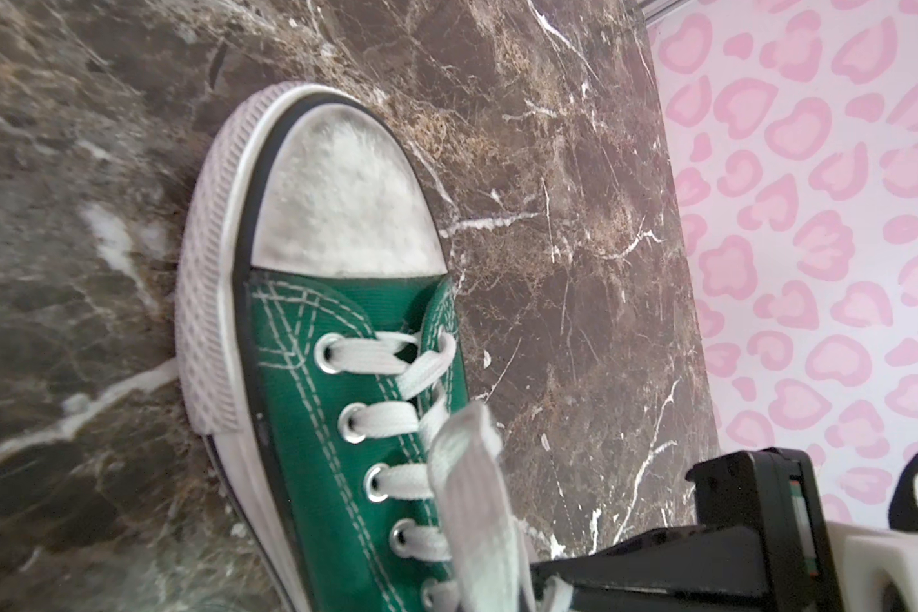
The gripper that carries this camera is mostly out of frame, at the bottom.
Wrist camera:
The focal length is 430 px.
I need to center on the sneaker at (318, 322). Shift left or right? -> left
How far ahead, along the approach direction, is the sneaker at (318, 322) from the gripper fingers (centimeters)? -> 3.7 centimeters
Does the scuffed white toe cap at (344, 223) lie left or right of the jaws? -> left
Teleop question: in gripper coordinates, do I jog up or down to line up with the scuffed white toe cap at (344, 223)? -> up
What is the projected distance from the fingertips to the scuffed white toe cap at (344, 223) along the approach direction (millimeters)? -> 55 millimeters
